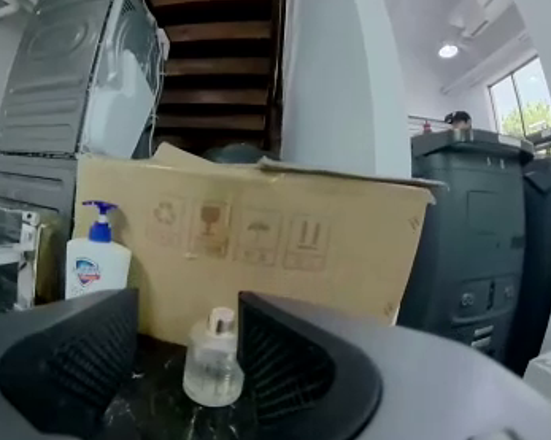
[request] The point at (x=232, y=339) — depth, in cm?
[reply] 23.3 centimetres
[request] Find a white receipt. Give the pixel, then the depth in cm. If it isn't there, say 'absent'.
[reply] absent
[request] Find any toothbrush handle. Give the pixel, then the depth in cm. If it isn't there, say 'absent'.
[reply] absent
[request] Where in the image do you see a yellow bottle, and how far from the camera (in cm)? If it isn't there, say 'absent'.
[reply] absent
